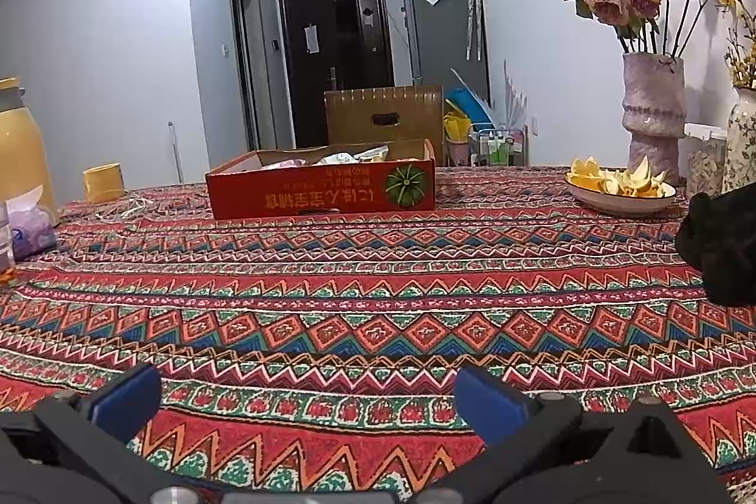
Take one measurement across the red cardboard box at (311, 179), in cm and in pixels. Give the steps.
Actual span ~ 32.7 cm
Edges: (207, 185), (434, 174)
Span in pixels = sqrt((434 - 207)**2 + (185 - 174)**2) = 227 px
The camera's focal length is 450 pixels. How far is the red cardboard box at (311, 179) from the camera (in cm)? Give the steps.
Depth = focal length * actual span / span in pixels = 450 * 32.7 / 227 = 64.8 cm
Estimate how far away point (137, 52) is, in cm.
288.6
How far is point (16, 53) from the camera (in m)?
3.06
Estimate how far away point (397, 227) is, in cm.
54.9
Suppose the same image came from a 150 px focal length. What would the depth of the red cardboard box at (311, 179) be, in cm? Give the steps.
Depth = focal length * actual span / span in pixels = 150 * 32.7 / 227 = 21.6 cm
